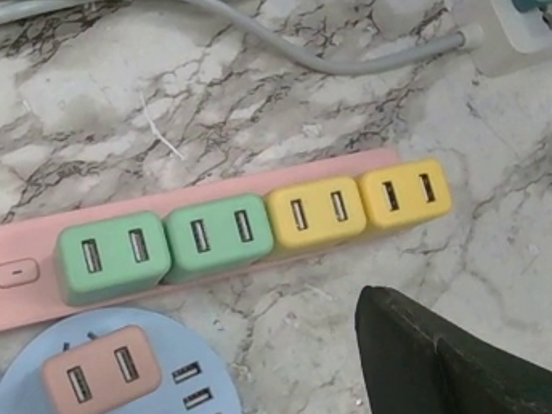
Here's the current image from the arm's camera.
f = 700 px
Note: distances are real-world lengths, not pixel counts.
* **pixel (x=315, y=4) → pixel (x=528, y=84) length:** 13.6 centimeters
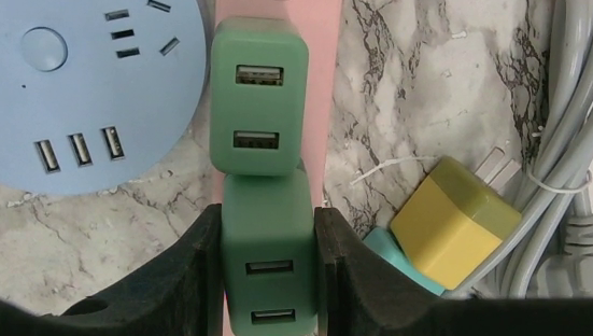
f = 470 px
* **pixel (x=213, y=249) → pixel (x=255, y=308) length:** 2.1 centimeters
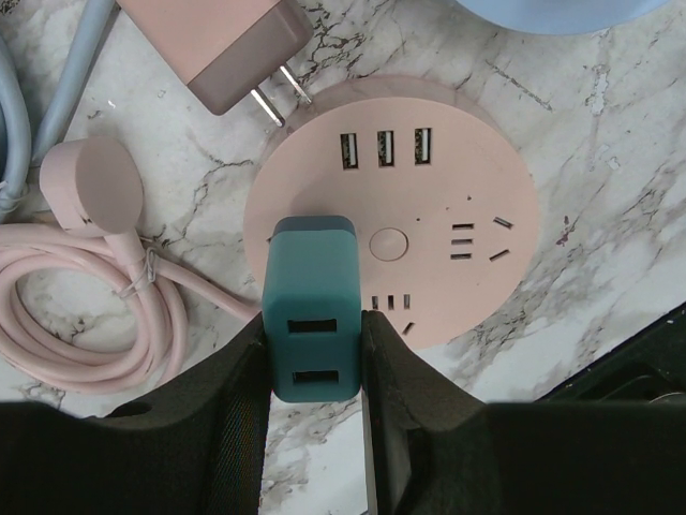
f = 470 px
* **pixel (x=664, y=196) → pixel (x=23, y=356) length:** 29.8 centimeters
